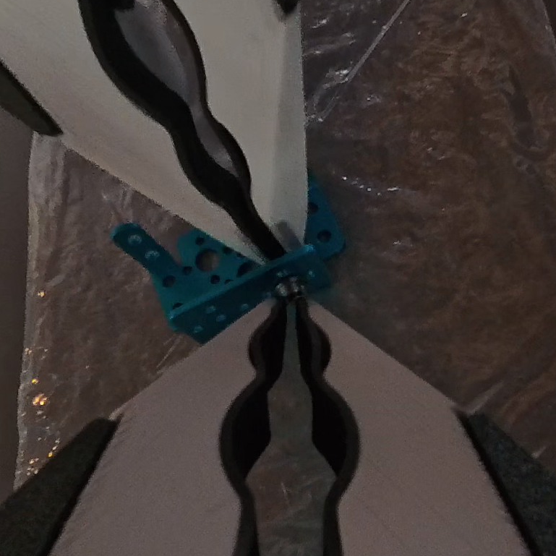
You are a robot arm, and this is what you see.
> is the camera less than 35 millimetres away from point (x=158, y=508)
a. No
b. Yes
a
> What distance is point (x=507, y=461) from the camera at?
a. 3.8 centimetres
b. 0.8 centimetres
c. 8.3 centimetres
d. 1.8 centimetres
c
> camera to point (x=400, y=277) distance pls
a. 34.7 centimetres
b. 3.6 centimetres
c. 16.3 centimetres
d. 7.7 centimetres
c
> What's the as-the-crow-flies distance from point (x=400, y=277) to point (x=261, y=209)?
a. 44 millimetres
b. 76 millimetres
a
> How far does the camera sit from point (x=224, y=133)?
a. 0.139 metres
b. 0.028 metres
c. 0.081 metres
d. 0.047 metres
a
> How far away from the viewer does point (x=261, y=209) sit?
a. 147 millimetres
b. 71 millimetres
a
